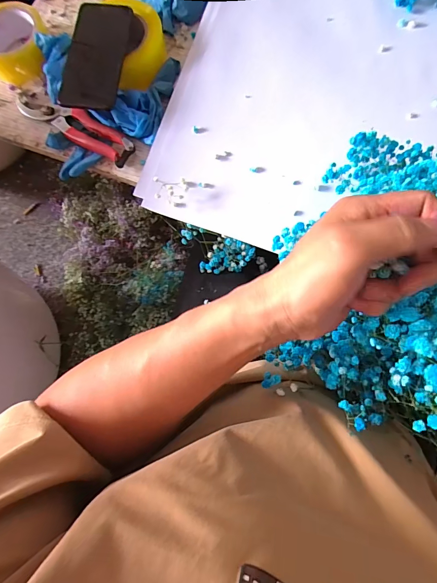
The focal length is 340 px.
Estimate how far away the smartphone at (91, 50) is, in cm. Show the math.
Edge pixels: (110, 4), (85, 109)
Actual size across the view ≈ 14.5 cm
Size in pixels = √((110 - 85)² + (109 - 4)²) = 108 px
Depth = focal length × actual size / size in pixels = 340 × 14.5 / 108 = 45.6 cm
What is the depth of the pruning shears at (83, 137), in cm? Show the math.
Edge pixels: (20, 97), (126, 161)
Actual size across the view ≈ 17.7 cm
Size in pixels = √((126 - 20)² + (161 - 97)²) = 124 px
Depth = focal length × actual size / size in pixels = 340 × 17.7 / 124 = 48.5 cm
